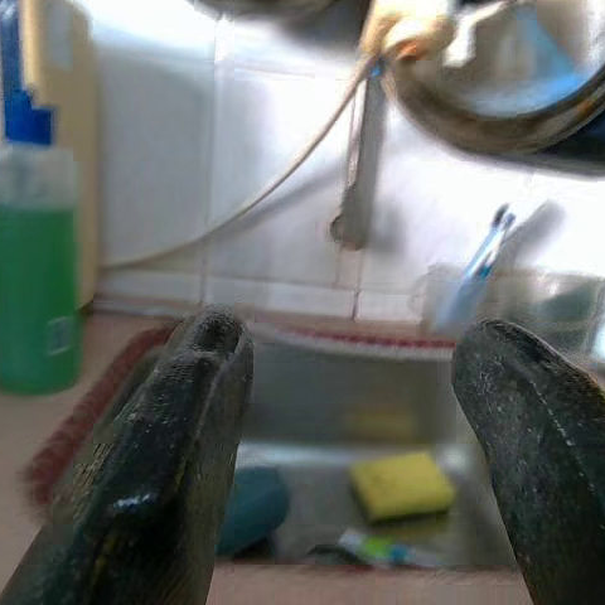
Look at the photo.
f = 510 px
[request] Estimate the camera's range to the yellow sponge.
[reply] 0.527 meters
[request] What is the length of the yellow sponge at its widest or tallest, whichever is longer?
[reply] 0.100 meters
